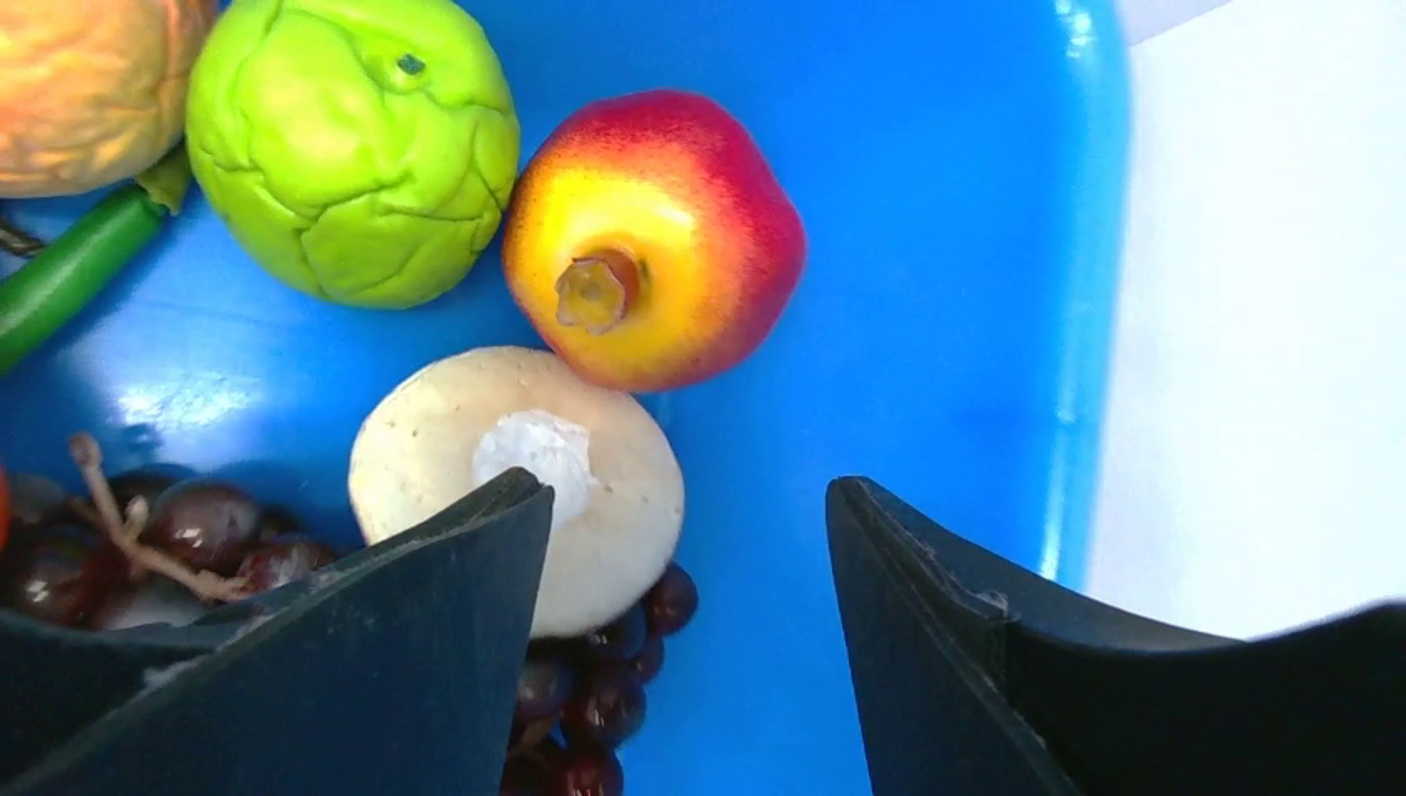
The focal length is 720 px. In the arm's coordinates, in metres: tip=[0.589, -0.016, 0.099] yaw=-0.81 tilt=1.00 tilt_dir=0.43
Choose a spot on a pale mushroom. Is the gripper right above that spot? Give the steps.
Pale mushroom: at (564, 440)
Going straight down, the gripper lands at: (636, 474)
Offset right in the image ≈ -0.016 m
Offset up in the image ≈ 0.008 m
Image right, in the arm's axes = (cos(yaw), sin(yaw)) = (cos(-0.81), sin(-0.81)) = (0.689, -0.724)
Image up, in the arm's axes = (-sin(yaw), cos(yaw)) = (0.724, 0.689)
Move = offset right × image right + offset up × image up = -0.016 × (0.689, -0.724) + 0.008 × (0.724, 0.689) = (-0.005, 0.017) m
Target = tip + move = (0.589, -0.016) + (-0.005, 0.017) = (0.584, 0.001) m
Length of the move = √((-0.005)² + 0.017²) = 0.018 m
Lined up (within 0.02 m)? 0.018 < 0.02, so yes
